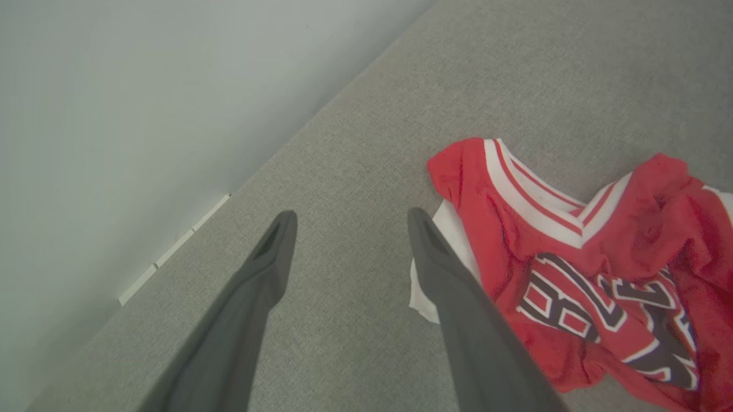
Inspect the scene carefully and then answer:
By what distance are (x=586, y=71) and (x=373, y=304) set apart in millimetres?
299

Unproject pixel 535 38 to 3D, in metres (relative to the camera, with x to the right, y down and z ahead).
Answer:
(0.183, -0.170, 0.290)

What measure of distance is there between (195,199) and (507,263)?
0.465 metres

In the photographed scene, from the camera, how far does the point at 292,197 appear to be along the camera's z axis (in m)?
0.274

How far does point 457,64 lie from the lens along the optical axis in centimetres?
29.7

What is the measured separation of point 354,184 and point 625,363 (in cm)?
21.9

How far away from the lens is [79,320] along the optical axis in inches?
17.15

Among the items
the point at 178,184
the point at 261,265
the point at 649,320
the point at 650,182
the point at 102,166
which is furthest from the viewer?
the point at 178,184

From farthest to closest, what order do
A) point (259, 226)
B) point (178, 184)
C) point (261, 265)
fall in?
point (178, 184) → point (259, 226) → point (261, 265)

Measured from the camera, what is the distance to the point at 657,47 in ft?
0.870

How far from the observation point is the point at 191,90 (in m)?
0.345

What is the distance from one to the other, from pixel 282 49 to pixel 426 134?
0.269 metres

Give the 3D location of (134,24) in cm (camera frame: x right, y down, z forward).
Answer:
(-22.6, -17.1, 26.4)

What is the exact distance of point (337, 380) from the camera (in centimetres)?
20.4

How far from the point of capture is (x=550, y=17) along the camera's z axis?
0.299 meters

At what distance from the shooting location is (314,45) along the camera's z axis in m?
0.436

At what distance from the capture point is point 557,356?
17.2 centimetres

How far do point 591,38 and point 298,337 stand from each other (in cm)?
40.6

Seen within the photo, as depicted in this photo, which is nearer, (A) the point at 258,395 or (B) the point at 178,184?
(A) the point at 258,395

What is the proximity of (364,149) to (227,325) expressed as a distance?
0.229 meters

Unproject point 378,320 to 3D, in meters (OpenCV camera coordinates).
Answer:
(0.011, 0.095, 0.214)

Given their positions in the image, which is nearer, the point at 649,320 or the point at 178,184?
the point at 649,320
